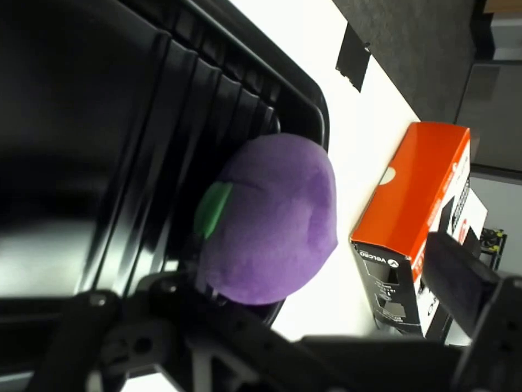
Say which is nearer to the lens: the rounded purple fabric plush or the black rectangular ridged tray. The black rectangular ridged tray
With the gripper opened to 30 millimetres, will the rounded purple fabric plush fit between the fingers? No
